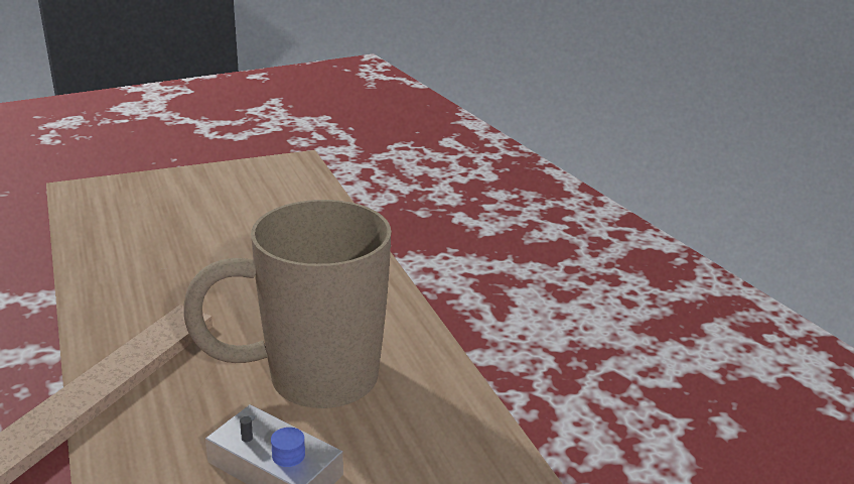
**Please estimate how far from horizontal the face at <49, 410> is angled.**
about 0 deg

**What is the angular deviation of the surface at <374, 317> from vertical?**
about 4 deg

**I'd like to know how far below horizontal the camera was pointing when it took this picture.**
about 29 deg

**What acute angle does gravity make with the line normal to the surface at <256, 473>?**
about 90 deg

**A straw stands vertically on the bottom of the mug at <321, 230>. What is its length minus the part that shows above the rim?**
about 9 cm

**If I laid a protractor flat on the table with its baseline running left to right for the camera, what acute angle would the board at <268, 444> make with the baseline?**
about 33 deg

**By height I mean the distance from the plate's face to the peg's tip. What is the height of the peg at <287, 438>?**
about 1 cm

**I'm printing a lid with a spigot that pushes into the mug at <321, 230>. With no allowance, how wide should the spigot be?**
about 7 cm

